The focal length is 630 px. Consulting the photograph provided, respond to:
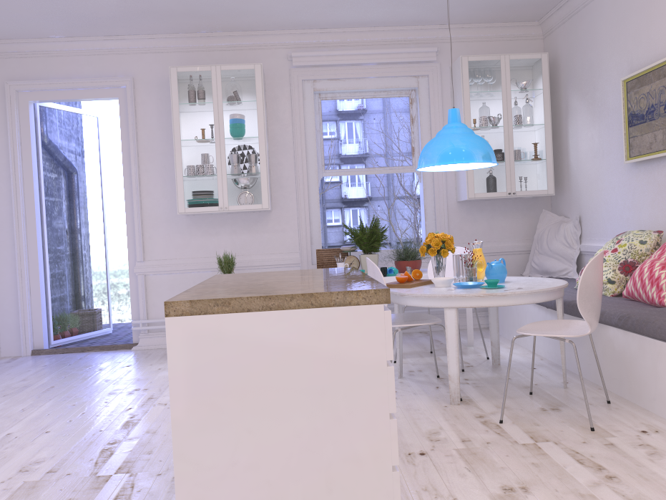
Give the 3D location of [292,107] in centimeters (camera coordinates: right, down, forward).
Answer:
(-38, -136, 605)

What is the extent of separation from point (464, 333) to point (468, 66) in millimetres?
2443

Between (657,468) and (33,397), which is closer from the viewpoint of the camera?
(657,468)

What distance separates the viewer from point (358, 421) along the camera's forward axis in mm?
1865

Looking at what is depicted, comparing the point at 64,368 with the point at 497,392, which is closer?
the point at 497,392

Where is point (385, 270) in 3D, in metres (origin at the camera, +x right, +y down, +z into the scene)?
(0.42, 0.17, 5.14)

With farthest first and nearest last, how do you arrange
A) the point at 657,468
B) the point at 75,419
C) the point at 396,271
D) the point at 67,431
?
the point at 396,271, the point at 75,419, the point at 67,431, the point at 657,468

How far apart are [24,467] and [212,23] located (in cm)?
409

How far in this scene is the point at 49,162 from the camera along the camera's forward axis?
6.31 metres

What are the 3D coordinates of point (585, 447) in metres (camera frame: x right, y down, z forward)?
(1.12, 0.88, 2.82)

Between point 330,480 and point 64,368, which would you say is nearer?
point 330,480

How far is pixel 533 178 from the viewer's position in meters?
5.81

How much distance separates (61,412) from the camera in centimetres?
389

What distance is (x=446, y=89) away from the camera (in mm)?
6143

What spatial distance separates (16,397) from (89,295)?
2480mm

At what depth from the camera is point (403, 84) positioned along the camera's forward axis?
6155mm

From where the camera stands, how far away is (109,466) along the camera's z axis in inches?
115

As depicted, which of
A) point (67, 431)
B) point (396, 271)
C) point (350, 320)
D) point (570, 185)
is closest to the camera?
point (350, 320)

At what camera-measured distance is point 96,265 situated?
6.86 m

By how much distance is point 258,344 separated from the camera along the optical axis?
6.04ft

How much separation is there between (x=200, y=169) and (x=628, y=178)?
3520 millimetres

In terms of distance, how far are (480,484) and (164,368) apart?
320cm

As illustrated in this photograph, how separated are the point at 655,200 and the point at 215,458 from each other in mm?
3780
